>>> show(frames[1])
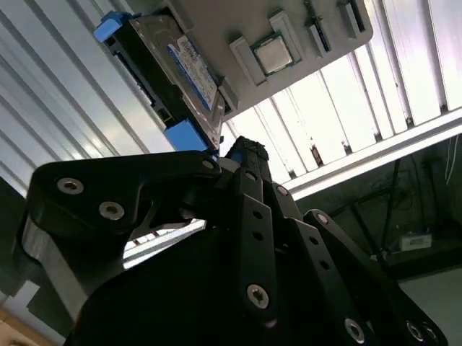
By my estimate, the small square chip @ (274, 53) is 30cm from the camera.
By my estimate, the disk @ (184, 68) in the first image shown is 23cm from the camera.
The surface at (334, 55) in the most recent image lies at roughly 31cm from the camera.
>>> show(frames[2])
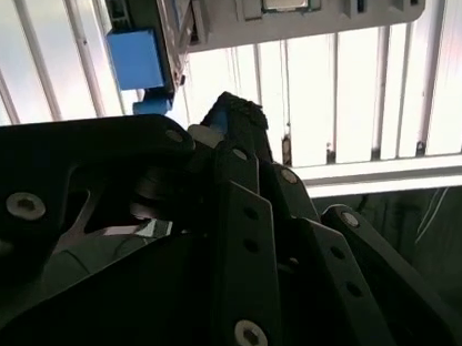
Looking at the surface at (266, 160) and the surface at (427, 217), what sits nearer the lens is the surface at (266, 160).
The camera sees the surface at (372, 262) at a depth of 11cm.
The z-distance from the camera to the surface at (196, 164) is 12cm.
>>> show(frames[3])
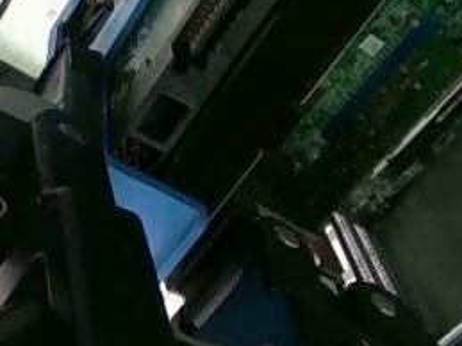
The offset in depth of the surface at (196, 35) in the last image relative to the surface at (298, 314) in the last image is 3cm.
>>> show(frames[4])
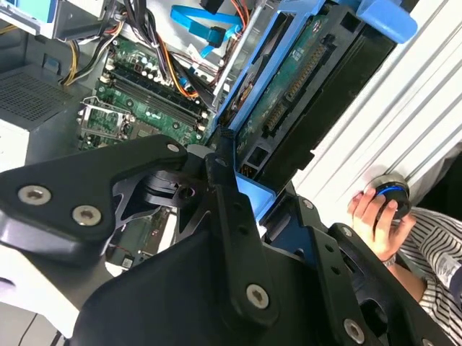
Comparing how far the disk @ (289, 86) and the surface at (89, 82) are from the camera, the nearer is the disk @ (289, 86).
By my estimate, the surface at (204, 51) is 33cm from the camera.
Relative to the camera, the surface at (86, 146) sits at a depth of 47cm.
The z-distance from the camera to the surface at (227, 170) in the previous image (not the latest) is 14cm.
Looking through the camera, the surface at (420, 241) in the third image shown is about 52cm away.
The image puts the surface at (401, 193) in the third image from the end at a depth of 144cm.
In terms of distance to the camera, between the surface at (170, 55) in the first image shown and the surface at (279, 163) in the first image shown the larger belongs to the surface at (279, 163) in the first image shown.
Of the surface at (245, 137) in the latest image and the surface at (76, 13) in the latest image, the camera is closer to the surface at (245, 137) in the latest image.
